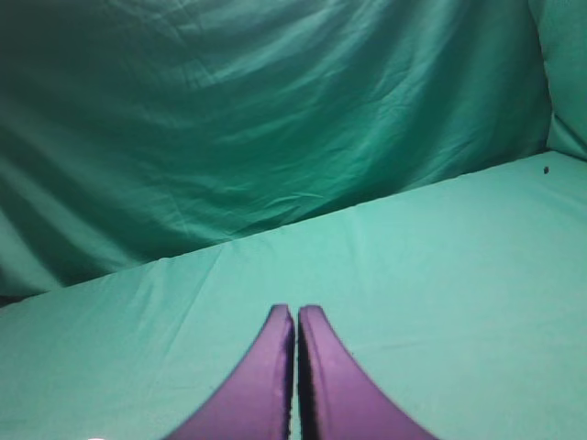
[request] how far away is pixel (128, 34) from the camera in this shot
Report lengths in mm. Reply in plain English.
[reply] Pixel (128, 34) is at a depth of 662 millimeters.
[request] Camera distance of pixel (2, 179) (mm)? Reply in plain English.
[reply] The estimated depth of pixel (2, 179) from the camera is 803 millimeters.
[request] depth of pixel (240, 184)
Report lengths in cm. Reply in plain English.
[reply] The range from the camera to pixel (240, 184) is 78.8 centimeters.
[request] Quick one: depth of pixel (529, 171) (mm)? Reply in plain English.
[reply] Pixel (529, 171) sits 624 millimeters from the camera.
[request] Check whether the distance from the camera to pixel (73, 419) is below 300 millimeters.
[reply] No.
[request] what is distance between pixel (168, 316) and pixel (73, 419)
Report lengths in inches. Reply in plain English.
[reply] Going straight from pixel (168, 316) to pixel (73, 419) covers 6.5 inches.
